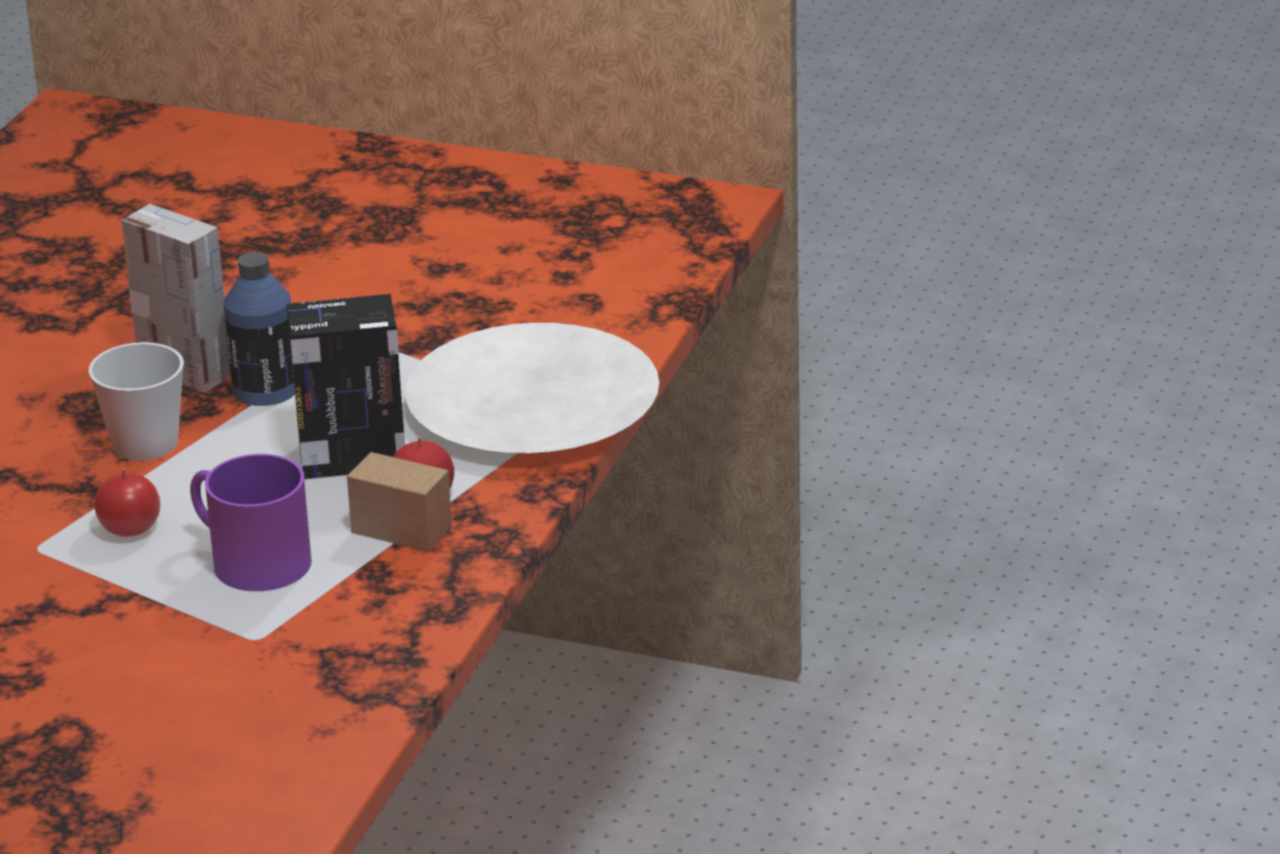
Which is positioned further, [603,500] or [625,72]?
[603,500]

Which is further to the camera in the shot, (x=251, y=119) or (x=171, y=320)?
(x=251, y=119)

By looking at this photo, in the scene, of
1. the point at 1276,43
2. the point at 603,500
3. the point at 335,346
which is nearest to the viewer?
the point at 335,346

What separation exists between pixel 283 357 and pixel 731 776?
85.2cm

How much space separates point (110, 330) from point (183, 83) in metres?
0.509

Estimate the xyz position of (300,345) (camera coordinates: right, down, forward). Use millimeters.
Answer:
(-315, -76, 3419)

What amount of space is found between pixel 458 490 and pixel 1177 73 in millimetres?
2469

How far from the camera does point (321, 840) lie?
3018 mm

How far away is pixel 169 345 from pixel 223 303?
0.090 metres

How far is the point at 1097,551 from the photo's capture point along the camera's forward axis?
4522mm

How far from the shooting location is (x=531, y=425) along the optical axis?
11.677 ft

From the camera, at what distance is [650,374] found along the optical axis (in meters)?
3.602

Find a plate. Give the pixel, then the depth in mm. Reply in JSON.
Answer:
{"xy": [531, 387], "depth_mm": 3621}

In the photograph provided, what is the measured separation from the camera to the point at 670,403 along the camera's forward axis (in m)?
4.163

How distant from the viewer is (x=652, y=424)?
4.187 metres

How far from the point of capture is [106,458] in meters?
3.539

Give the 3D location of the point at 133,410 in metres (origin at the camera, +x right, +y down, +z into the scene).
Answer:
(-0.480, -0.016, 3.493)

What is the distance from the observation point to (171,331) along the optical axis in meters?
3.627
